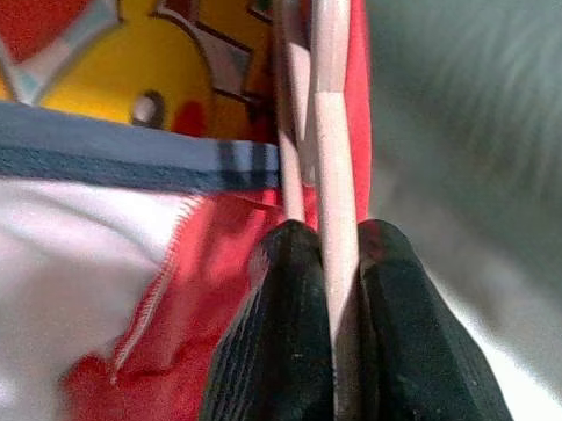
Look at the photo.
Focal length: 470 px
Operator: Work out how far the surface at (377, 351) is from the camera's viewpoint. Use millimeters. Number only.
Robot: 63
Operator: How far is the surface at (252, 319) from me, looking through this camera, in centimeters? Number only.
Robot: 6.7
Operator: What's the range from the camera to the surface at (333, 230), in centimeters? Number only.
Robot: 7.7
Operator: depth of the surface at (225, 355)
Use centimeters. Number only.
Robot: 6.6
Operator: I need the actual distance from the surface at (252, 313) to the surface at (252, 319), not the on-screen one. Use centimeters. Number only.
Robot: 0.1
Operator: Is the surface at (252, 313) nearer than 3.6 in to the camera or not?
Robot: Yes
